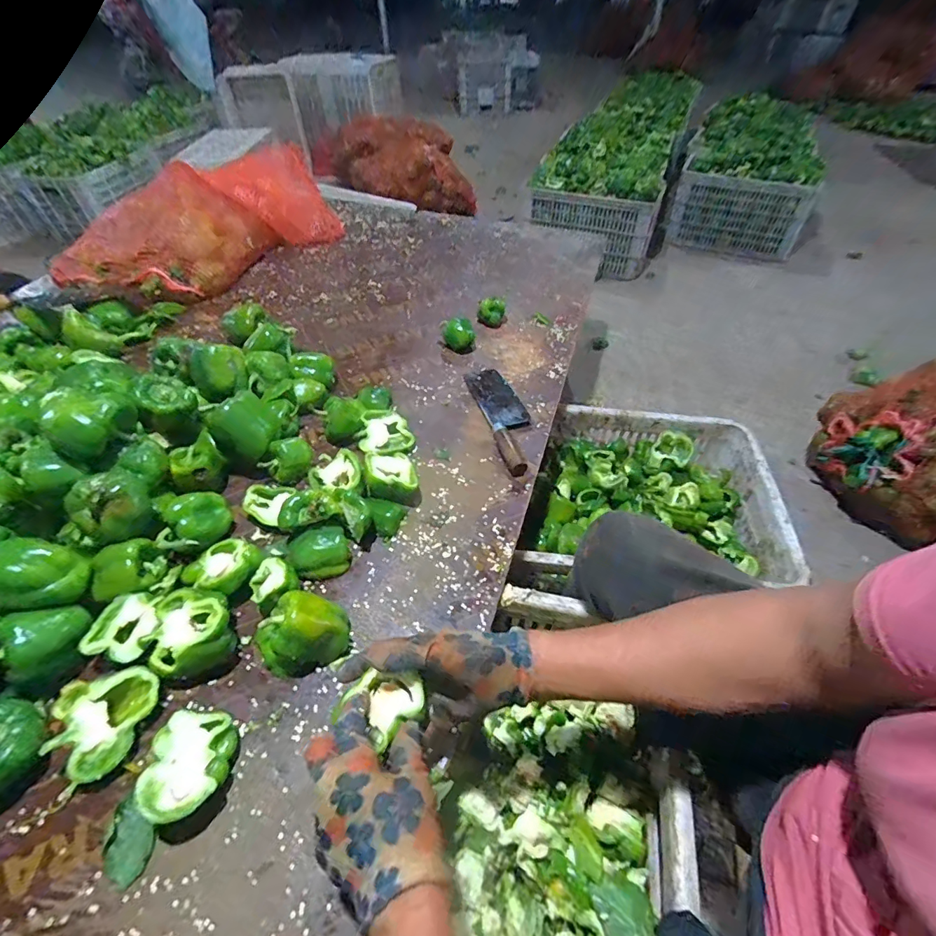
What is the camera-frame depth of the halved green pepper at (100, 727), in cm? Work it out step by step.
Edge pixels: (146, 667), (69, 783)
Physical size across the view ≈ 12.7 cm
Size in pixels = √((146 − 69)² + (783 − 667)²) = 139 px
Focal length ≈ 460 px
Depth = focal length × physical size / size in pixels = 460 × 12.7 / 139 = 42.0 cm
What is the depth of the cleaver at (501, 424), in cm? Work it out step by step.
Edge pixels: (475, 372), (524, 474)
Physical size across the view ≈ 18.2 cm
Size in pixels = √((524 − 475)² + (474 − 372)²) = 113 px
Depth = focal length × physical size / size in pixels = 460 × 18.2 / 113 = 74.1 cm
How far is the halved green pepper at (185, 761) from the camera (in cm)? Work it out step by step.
Edge pixels: (208, 710), (162, 826)
Physical size across the view ≈ 10.7 cm
Size in pixels = √((208 − 162)² + (826 − 710)²) = 125 px
Depth = focal length × physical size / size in pixels = 460 × 10.7 / 125 = 39.4 cm
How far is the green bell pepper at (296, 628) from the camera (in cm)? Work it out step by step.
Edge pixels: (253, 636), (351, 636)
Physical size across the view ≈ 9.9 cm
Size in pixels = 351 − 253 = 98 px
Depth = focal length × physical size / size in pixels = 460 × 9.9 / 98 = 46.5 cm
